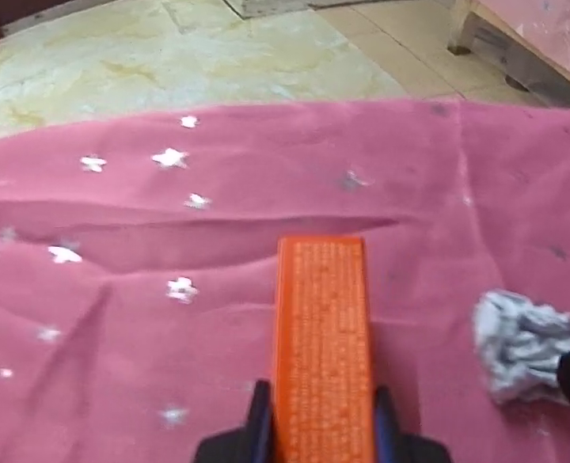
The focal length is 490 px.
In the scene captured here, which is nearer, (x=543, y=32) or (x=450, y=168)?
(x=450, y=168)

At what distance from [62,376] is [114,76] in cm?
178.1

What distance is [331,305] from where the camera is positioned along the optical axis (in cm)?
11.8

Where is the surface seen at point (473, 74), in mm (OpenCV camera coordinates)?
(711, -627, 1725)

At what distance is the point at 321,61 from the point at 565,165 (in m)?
1.635

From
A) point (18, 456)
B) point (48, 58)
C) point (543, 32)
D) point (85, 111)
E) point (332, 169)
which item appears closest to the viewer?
point (18, 456)

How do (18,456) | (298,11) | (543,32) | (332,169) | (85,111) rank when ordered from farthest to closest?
1. (298,11)
2. (85,111)
3. (543,32)
4. (332,169)
5. (18,456)

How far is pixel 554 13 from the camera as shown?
1.305 meters

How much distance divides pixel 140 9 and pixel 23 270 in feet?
7.580

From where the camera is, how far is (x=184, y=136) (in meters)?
0.224

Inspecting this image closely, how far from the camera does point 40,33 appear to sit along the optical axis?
2034 millimetres

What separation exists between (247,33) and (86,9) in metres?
0.959

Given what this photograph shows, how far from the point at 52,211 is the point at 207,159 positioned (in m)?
0.072

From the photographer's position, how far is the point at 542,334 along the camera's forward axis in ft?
0.415

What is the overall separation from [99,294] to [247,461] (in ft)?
0.347

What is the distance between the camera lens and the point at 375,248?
0.181 m

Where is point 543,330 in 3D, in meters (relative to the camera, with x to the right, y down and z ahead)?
(0.076, 0.028, 0.127)

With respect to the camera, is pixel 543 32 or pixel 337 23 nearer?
pixel 543 32

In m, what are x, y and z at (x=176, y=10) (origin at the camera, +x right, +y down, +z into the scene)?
(-0.517, -1.040, 2.086)

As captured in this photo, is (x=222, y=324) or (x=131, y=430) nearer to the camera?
(x=131, y=430)

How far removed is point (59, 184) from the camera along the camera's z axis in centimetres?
20.4

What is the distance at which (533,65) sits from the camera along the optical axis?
1.586 metres

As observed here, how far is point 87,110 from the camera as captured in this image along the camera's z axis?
1.570 m
